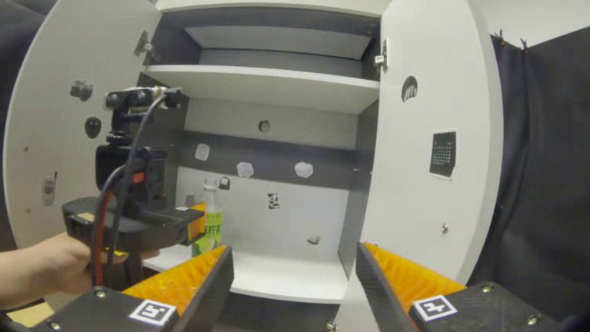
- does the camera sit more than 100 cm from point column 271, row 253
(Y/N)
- N.
